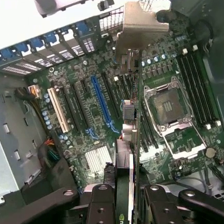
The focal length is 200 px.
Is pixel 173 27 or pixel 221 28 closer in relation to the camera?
pixel 221 28

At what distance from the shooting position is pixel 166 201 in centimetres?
9.3

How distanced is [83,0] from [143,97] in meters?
0.220

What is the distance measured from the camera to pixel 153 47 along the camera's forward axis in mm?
378

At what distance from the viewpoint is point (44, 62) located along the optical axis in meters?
0.335

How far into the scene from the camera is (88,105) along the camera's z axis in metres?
0.385

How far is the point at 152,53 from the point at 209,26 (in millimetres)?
102

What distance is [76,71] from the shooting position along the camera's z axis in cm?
38.1

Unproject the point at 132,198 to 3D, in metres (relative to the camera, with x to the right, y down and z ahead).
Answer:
(0.013, 0.053, 0.126)

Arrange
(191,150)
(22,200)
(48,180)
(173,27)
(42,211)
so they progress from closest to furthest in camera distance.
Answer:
(42,211) → (22,200) → (48,180) → (191,150) → (173,27)

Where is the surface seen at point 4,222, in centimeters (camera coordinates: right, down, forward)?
(-4.1, 4.2, 7.7)

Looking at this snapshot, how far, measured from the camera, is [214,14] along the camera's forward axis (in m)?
0.295

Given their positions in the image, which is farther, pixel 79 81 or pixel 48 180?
pixel 79 81

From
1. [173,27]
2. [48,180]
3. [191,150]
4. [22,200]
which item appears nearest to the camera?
[22,200]

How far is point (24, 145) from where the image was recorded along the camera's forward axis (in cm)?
29.9

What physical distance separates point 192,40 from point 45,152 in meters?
0.330

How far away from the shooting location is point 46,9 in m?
0.382

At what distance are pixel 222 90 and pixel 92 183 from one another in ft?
0.972

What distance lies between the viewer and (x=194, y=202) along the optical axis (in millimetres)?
93

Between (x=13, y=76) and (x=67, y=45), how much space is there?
0.378 ft

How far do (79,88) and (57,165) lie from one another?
14.4cm

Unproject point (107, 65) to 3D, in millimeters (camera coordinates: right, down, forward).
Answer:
(-9, -88, 380)

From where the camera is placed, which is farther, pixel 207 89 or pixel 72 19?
pixel 207 89
